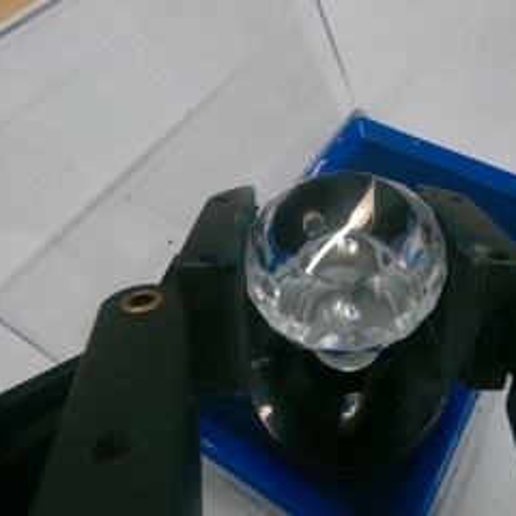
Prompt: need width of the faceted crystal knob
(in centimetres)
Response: approx. 3.6 centimetres

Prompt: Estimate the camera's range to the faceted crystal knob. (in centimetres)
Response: approx. 8.2 centimetres

